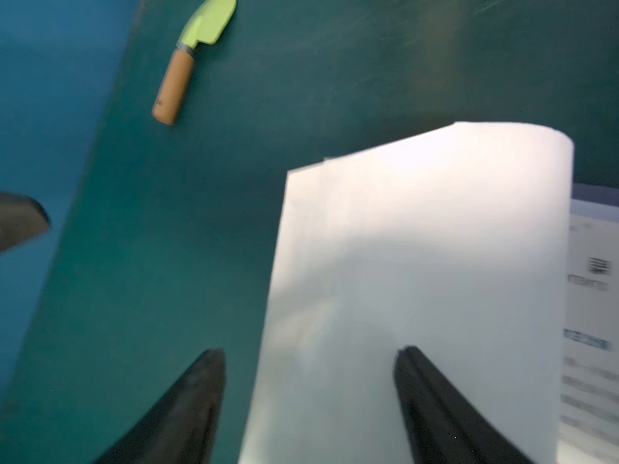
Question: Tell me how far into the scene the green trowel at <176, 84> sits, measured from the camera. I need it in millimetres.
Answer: I'd estimate 303 millimetres.

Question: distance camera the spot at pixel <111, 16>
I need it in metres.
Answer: The camera is 0.393 metres from the spot at pixel <111, 16>.

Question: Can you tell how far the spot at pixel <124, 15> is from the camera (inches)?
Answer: I'd say 16.1 inches.

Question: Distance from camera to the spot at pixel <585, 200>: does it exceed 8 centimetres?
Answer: Yes.

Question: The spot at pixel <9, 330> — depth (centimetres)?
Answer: It's 31.9 centimetres away.

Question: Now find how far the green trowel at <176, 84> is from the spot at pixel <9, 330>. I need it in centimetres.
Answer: ~35.2 centimetres

